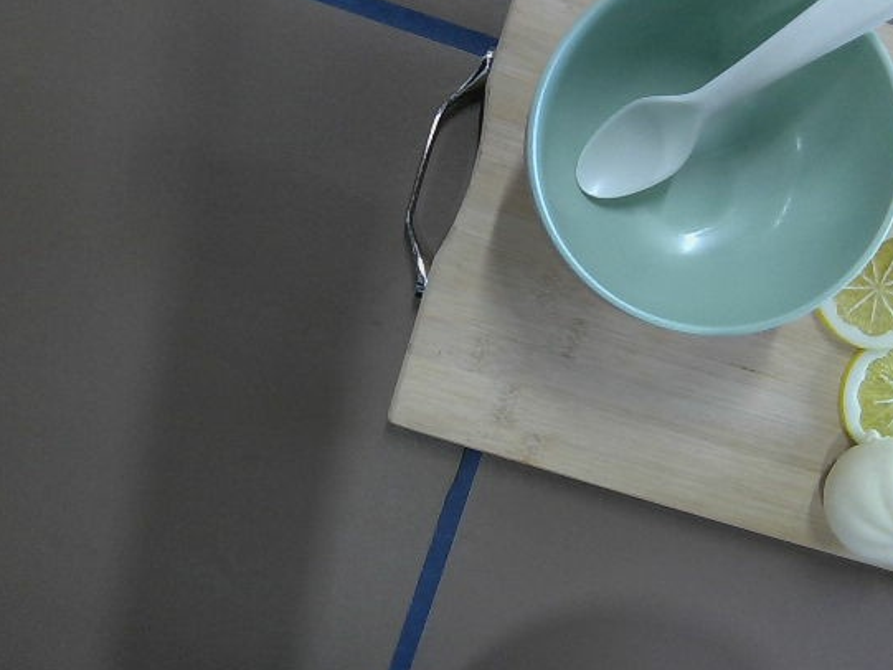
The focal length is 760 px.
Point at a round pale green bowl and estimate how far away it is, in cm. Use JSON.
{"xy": [784, 202], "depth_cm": 31.6}
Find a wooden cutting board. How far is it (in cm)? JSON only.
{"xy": [524, 370], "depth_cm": 35.1}
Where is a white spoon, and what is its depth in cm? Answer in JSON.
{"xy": [646, 142], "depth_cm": 31.0}
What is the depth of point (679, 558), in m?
0.368
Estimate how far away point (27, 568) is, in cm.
35.9
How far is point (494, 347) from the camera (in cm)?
34.9
